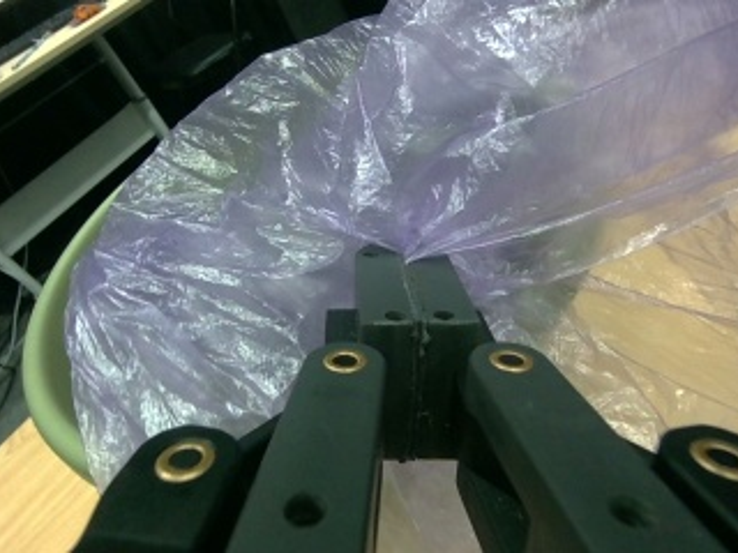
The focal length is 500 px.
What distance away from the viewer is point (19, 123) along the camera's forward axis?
5.705ft

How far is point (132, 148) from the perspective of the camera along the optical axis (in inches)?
75.92

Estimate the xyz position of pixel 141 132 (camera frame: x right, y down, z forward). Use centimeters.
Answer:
(-90.2, -57.3, 195.0)

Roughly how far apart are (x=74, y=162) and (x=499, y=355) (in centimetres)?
210.4

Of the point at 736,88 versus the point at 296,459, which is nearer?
the point at 296,459

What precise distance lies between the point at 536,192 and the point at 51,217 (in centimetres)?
201.5

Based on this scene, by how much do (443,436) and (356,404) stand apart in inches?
1.16

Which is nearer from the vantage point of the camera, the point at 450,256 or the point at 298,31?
the point at 450,256

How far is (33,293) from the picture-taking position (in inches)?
68.33

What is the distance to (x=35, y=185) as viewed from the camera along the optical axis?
1.733m

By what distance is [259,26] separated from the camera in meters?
1.842

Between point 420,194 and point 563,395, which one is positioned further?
point 420,194

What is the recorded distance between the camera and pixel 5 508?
38.8cm

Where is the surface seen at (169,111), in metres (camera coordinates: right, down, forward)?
(-0.811, -0.672, 2.001)

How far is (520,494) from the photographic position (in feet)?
0.203

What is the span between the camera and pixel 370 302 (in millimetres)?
93

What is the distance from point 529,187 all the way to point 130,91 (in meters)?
2.075
